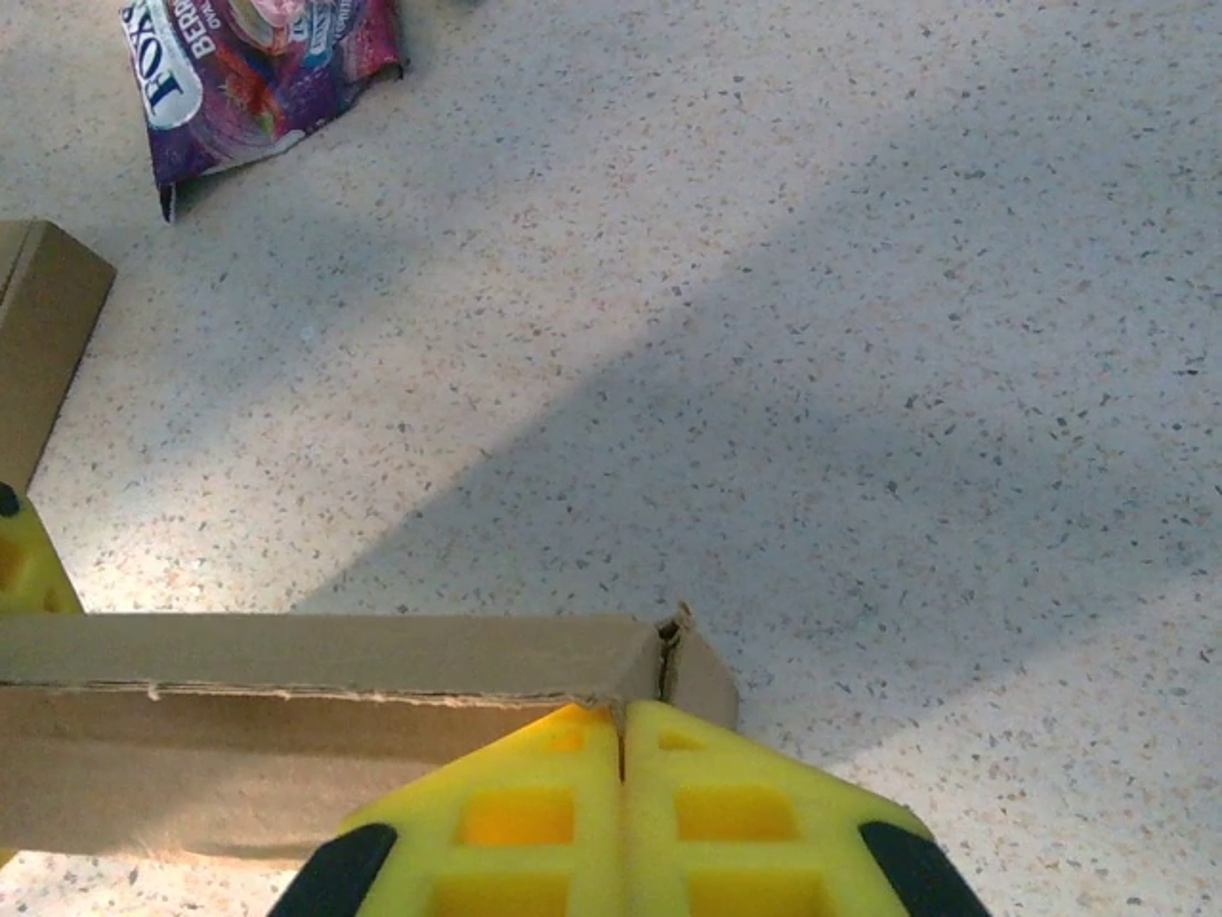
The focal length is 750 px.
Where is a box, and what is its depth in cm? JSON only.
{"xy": [52, 281], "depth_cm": 34.2}
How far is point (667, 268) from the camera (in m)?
0.30
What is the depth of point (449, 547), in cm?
28.4
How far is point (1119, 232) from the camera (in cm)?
26.2
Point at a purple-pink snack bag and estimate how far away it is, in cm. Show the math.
Pixel: (239, 77)
Opposite edges: (146, 111), (399, 57)
Apparent size = √((399 − 146)² + (111 − 57)²) = 259 px
Physical size ≈ 12.6 cm
Depth = focal length × physical size ÷ apparent size = 750 × 12.6 ÷ 259 = 36.5 cm
